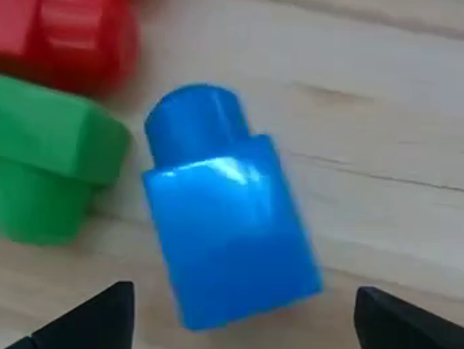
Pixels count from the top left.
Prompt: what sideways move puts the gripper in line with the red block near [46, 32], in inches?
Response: left by 2.0 inches

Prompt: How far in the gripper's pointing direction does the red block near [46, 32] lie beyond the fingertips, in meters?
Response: roughly 0.027 meters

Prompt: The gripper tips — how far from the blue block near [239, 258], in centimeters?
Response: roughly 1.7 centimeters

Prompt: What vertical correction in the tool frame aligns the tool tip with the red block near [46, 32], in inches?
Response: up by 2.5 inches

